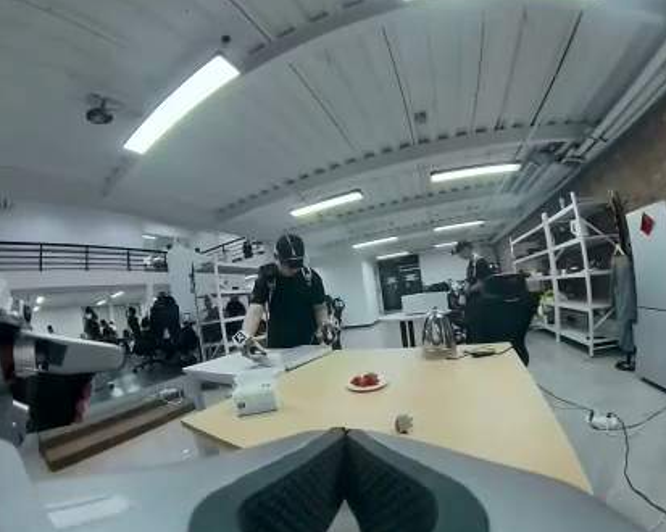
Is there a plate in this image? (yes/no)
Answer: Yes.
